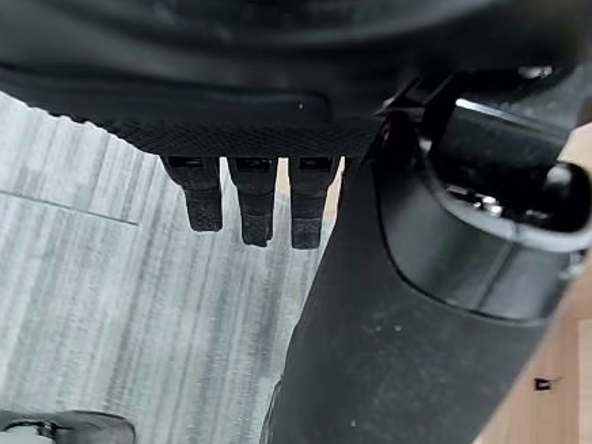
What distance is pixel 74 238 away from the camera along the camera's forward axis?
0.592 meters

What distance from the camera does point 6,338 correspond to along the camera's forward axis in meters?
0.537

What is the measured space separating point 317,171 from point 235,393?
22.23 inches

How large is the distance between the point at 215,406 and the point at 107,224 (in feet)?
1.020

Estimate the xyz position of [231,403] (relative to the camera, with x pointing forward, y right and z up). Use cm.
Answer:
(61.4, -9.6, -27.1)

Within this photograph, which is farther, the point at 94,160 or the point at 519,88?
the point at 94,160

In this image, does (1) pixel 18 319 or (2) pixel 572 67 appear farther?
(1) pixel 18 319

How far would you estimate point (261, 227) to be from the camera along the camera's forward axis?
203 millimetres

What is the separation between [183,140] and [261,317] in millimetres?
590

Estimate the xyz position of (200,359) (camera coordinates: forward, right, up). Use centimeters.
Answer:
(61.3, -14.2, -20.4)

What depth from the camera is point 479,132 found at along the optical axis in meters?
0.056

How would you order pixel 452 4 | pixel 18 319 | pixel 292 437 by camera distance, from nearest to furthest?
pixel 452 4 → pixel 292 437 → pixel 18 319

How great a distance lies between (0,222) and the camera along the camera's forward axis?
1.857ft

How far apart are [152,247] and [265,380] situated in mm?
268

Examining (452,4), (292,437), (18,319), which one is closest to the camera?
(452,4)

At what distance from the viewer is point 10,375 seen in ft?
1.737

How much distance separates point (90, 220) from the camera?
60.4 centimetres

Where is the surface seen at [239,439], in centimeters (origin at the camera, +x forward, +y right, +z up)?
(60.7, -8.3, -31.9)

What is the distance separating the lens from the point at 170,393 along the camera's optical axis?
589mm

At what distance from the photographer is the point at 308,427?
0.071 metres

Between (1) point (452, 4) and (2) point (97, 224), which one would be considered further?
(2) point (97, 224)

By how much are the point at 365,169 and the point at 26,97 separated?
0.054m

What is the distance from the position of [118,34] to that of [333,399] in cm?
6.1
